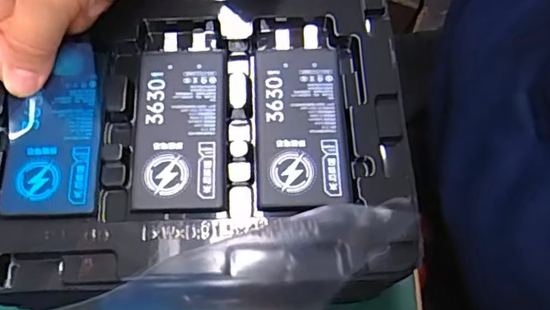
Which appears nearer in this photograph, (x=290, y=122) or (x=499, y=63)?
(x=290, y=122)

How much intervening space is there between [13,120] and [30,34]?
2.04 inches

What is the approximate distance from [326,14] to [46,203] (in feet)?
0.544

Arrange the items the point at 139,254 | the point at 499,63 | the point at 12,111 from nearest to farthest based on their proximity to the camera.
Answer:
the point at 139,254, the point at 12,111, the point at 499,63

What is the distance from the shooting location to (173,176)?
0.812ft

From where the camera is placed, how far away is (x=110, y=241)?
0.762ft

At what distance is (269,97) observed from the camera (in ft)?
0.867

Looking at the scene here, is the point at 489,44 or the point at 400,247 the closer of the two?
the point at 400,247

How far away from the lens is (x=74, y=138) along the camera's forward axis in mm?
254

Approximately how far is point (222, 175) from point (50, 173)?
3.16 inches

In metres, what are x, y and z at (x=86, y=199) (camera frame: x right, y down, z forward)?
(-0.087, 0.021, 0.244)

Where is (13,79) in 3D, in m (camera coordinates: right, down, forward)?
(-0.119, -0.034, 0.241)

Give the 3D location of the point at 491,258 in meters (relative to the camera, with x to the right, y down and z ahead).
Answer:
(0.114, 0.055, 0.280)

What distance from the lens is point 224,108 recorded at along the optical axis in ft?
0.857

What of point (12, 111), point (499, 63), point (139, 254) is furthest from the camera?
point (499, 63)

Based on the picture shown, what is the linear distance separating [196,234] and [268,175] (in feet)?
0.143

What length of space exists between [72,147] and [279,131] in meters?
0.099

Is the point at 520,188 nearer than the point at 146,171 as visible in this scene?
No

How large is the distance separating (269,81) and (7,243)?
141 mm

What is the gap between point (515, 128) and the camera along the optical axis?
0.285 metres

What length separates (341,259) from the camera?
240 mm

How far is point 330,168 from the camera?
25.0 centimetres

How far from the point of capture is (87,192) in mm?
245
